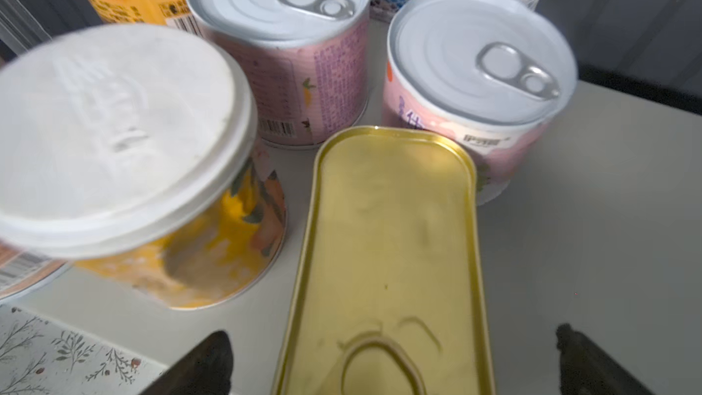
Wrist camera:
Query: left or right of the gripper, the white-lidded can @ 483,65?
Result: right
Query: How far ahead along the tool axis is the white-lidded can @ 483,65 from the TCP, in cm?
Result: 6.7cm
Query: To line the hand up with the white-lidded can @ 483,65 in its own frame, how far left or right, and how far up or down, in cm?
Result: 3.4cm to the right, then 6.1cm up
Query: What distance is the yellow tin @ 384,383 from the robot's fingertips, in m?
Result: 0.012m
